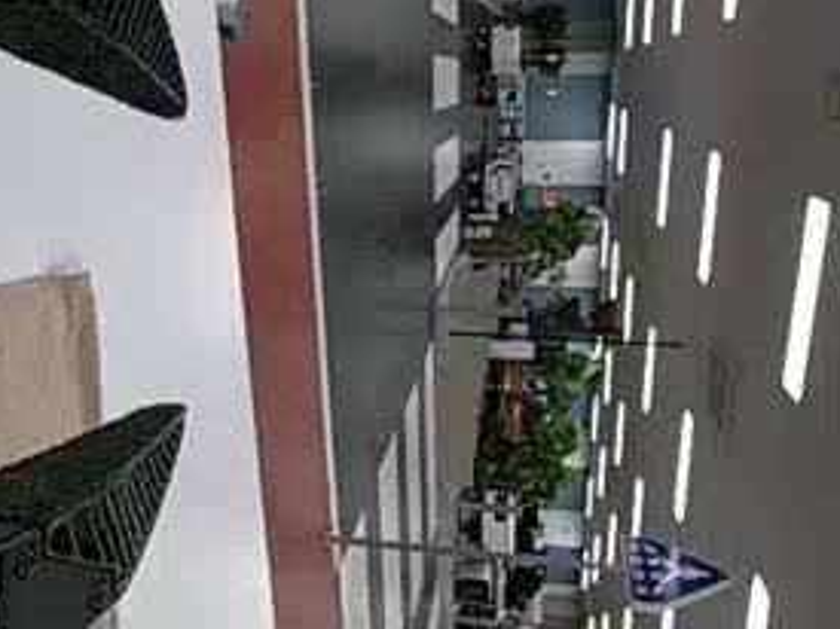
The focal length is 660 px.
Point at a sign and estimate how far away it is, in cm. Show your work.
Location: (673, 578)
Edges: (627, 575), (728, 575)
Span in pixels = 728 - 627 = 101 px
Physical span ≈ 48.8 cm
Depth = focal length · physical span / span in pixels = 660 · 48.8 / 101 = 318.9 cm
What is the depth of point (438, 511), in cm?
722.7
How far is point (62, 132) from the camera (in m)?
0.36
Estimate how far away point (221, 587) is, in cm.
55.8
